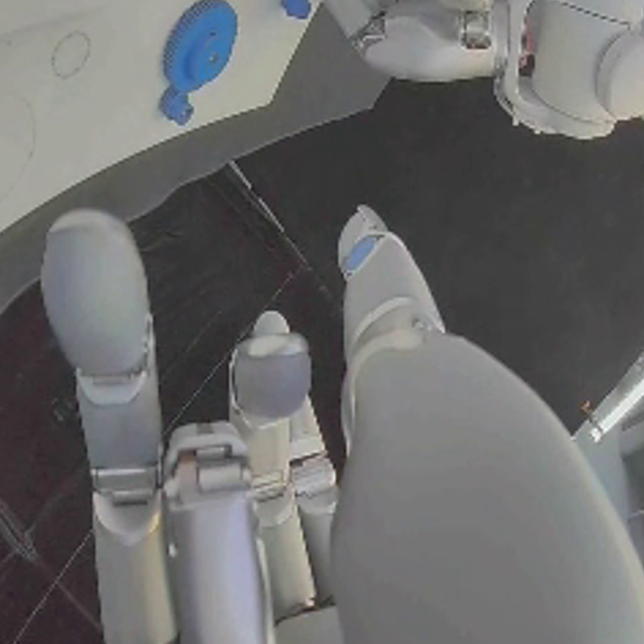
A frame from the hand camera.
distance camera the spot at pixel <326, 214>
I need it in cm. 100.2 cm, roughly.
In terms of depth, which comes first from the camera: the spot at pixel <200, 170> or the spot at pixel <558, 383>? It's the spot at pixel <200, 170>.
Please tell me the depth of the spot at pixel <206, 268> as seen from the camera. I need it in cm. 86.8 cm from the camera.
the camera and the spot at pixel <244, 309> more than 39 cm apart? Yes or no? Yes
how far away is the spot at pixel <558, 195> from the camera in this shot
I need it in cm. 88.9 cm.
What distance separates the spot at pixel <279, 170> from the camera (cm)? The camera is 99.9 cm from the spot at pixel <279, 170>.
